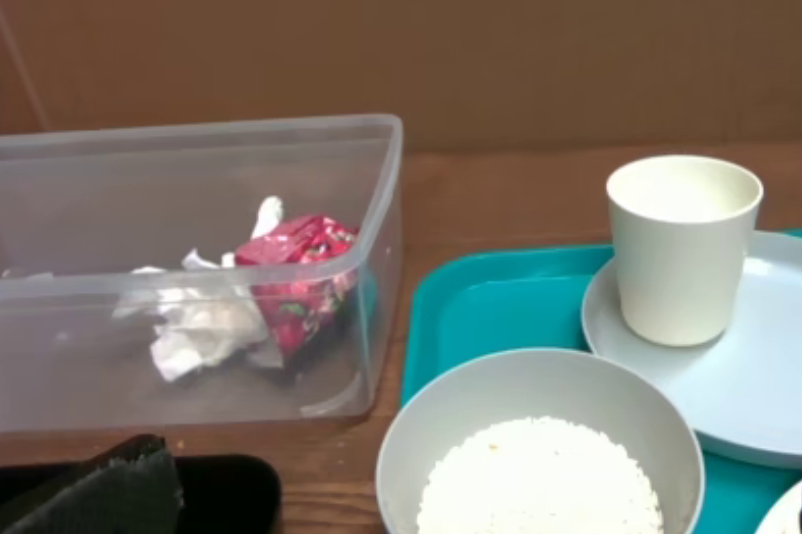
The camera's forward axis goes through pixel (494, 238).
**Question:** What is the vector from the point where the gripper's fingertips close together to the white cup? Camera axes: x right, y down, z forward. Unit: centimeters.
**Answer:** (10.5, -5.6, 26.7)

